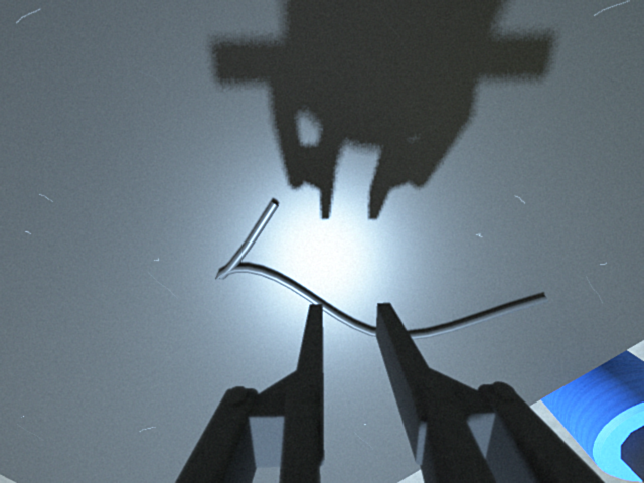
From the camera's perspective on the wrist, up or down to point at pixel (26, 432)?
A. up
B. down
B. down
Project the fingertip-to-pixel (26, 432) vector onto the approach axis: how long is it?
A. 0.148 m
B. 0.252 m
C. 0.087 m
C. 0.087 m
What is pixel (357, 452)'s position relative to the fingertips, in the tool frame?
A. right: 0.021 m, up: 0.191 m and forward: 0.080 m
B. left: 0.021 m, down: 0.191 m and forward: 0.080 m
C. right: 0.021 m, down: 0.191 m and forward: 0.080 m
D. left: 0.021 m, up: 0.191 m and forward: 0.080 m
C. right: 0.021 m, down: 0.191 m and forward: 0.080 m
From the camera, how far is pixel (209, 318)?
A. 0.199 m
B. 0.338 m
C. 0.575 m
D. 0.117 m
A. 0.199 m
